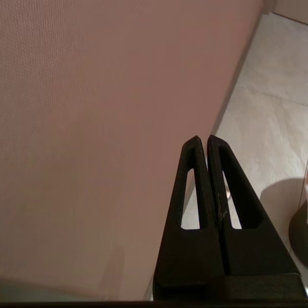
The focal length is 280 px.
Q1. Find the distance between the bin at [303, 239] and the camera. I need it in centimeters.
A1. 61.6 centimeters

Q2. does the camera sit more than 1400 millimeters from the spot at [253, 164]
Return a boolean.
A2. false

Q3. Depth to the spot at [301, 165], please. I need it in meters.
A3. 0.821 meters

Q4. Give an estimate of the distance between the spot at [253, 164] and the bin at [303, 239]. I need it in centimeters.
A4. 28.4 centimeters

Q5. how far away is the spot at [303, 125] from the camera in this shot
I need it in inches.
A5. 35.7 inches

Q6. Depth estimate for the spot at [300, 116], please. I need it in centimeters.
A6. 92.8 centimeters

